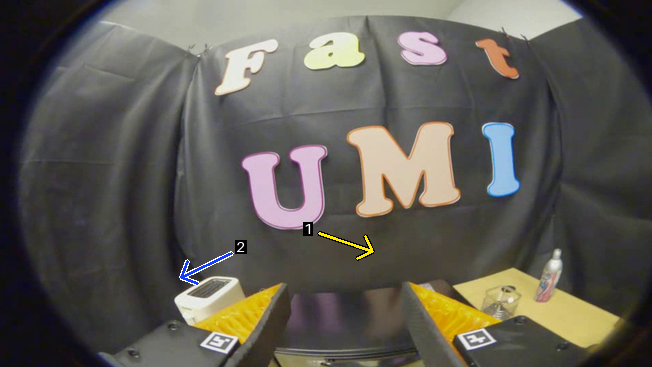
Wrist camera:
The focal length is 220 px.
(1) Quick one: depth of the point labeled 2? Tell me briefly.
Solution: In camera coordinates, the point labeled 2 has a depth of 68.2 cm.
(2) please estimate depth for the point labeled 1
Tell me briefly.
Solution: Along the camera's viewing axis, the point labeled 1 is 66.2 cm out.
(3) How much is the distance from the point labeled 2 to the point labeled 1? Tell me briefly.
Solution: Measured point to point, the point labeled 2 and the point labeled 1 are 76.7 cm apart.
